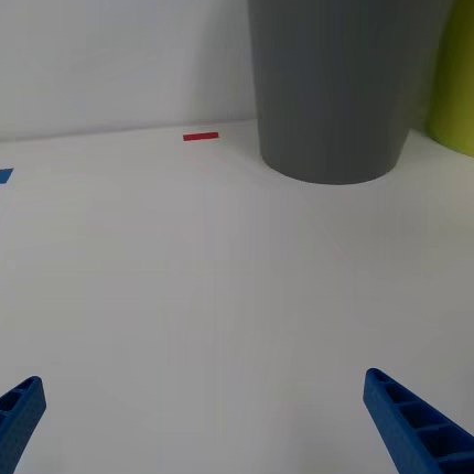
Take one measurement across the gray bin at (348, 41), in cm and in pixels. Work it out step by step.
Physical size: about 17.2 cm
Edges: (250, 46), (438, 46)
Apparent size = 438 - 250 = 188 px
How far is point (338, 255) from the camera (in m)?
0.361
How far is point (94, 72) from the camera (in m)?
0.546
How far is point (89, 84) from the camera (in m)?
0.557
